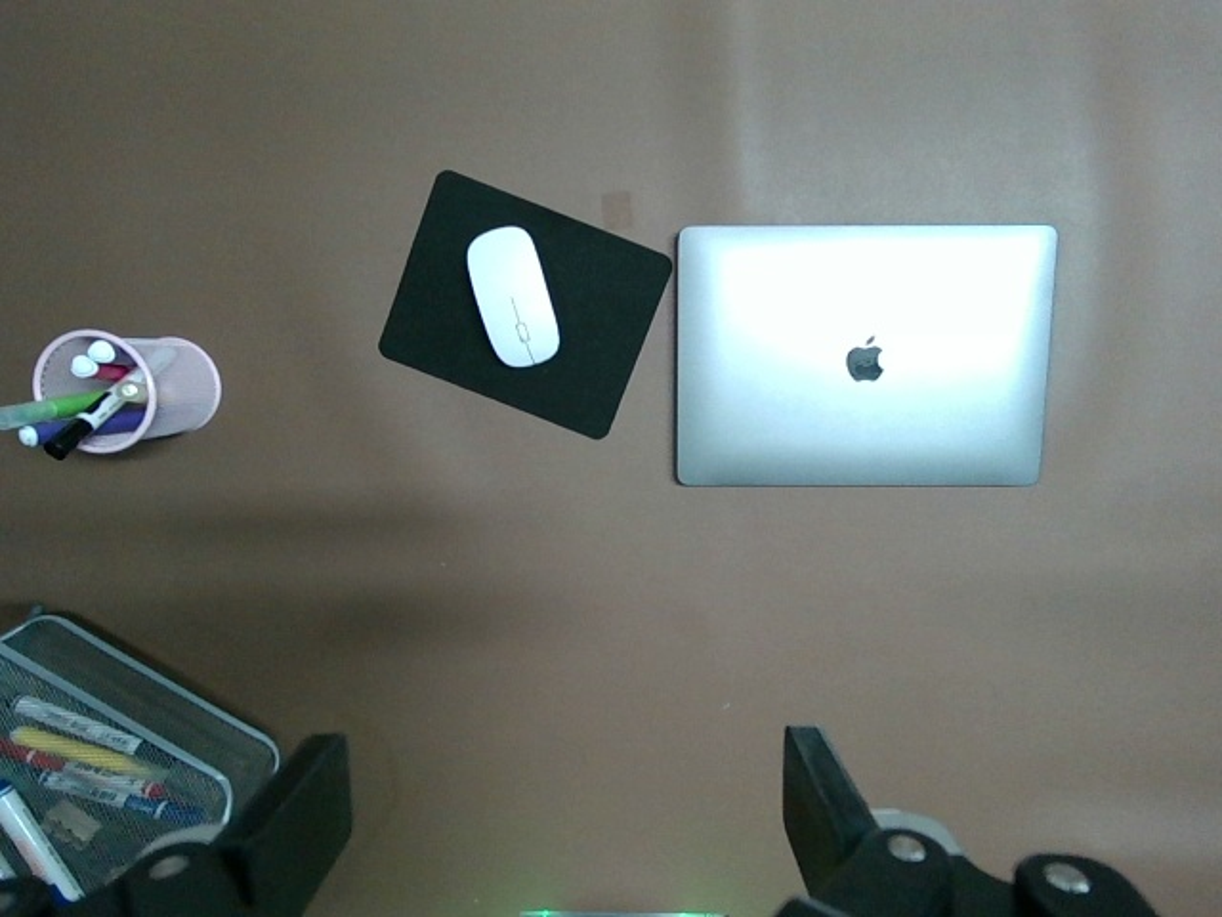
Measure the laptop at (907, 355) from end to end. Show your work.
True size ≈ 30.0 cm
Edges: (678, 355), (1047, 355)
Size in pixels = 1047 - 678 = 369 px
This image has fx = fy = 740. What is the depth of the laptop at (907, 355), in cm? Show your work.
Distance from the camera = focal length × true size / size in pixels = 740 × 30.0 / 369 = 60.2 cm
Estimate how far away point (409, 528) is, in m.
0.644
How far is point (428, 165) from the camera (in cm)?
59.9
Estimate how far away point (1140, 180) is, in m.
0.583
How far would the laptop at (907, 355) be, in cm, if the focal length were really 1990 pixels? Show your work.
Distance from the camera = focal length × true size / size in pixels = 1990 × 30.0 / 369 = 161.8 cm
